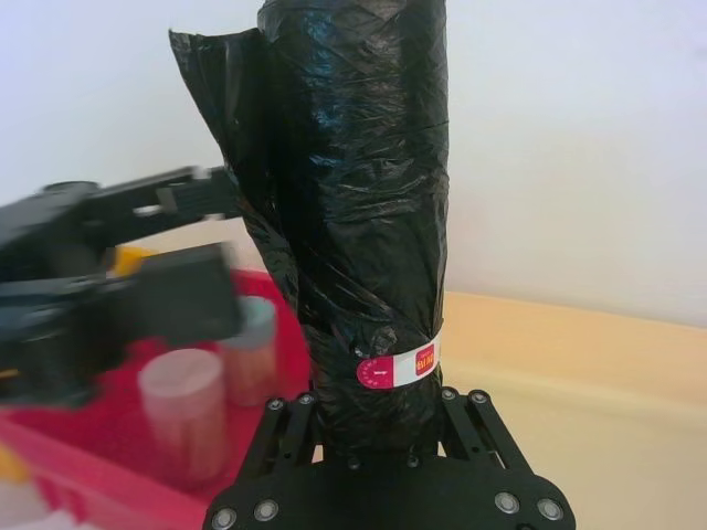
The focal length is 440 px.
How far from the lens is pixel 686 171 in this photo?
35.1cm

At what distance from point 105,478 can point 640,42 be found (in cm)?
46.4

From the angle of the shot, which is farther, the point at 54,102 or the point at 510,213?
the point at 54,102

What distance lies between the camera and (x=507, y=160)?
0.393 m

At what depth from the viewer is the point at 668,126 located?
0.345m

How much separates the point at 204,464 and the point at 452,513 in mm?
237

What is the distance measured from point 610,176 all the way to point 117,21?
1.733 feet

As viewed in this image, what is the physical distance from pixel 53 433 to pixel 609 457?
1.281 ft

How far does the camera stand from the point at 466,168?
16.02 inches

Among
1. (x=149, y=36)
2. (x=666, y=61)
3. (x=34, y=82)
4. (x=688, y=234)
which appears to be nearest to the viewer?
(x=666, y=61)

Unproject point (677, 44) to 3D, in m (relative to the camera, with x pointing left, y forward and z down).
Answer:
(-0.244, 0.326, -0.166)

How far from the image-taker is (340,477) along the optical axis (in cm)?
10.7

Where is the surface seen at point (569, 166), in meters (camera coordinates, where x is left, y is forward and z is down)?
(-0.188, 0.378, -0.086)

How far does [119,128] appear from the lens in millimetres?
527

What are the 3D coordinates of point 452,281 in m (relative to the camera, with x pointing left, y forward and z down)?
(-0.101, 0.450, 0.017)

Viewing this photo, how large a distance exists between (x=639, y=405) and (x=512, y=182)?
0.224 meters

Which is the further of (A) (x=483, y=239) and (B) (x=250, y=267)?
(B) (x=250, y=267)

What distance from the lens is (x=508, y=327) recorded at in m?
0.394

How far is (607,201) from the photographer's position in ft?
1.240

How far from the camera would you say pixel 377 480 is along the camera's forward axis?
10.6 centimetres

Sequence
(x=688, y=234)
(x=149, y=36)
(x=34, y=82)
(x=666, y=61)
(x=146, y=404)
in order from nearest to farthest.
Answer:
(x=146, y=404)
(x=666, y=61)
(x=688, y=234)
(x=149, y=36)
(x=34, y=82)

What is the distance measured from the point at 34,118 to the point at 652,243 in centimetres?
73.0
